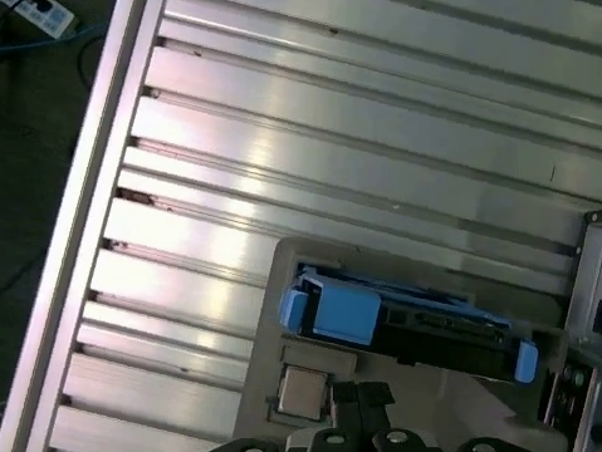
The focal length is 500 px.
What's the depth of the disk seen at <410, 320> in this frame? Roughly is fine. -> 22 centimetres
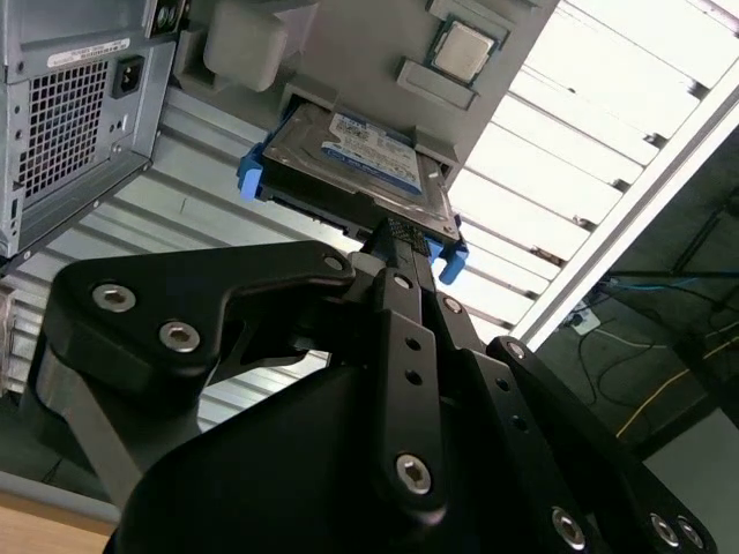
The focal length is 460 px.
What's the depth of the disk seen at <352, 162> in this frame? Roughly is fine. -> 24 centimetres
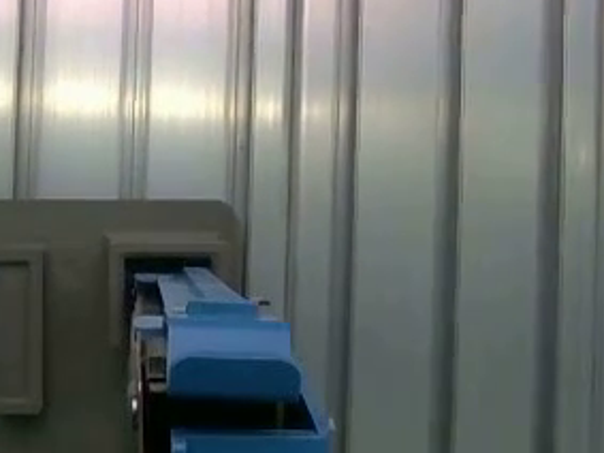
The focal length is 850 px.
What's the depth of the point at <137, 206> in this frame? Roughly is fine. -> 31 centimetres
